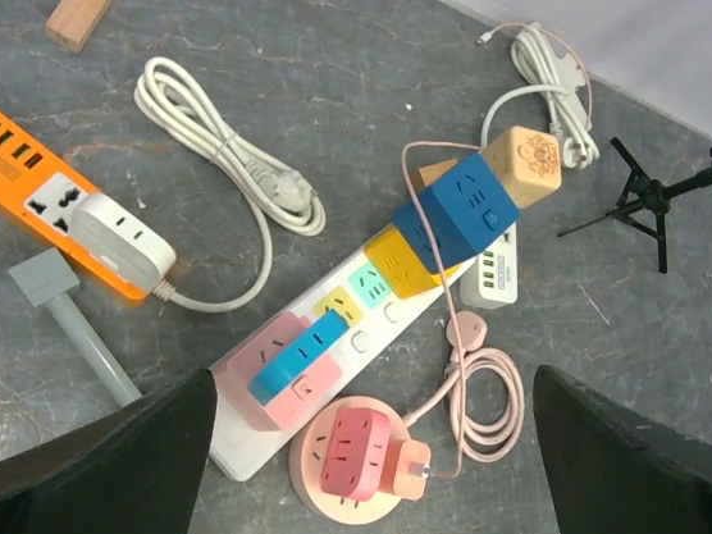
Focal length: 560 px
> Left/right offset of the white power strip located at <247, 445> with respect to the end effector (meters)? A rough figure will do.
0.09 m to the left
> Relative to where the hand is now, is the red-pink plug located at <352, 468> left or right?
Left
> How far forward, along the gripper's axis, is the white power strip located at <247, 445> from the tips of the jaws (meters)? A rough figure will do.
Approx. 0.10 m
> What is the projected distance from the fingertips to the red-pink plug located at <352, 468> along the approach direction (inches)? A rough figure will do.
Approx. 3 in
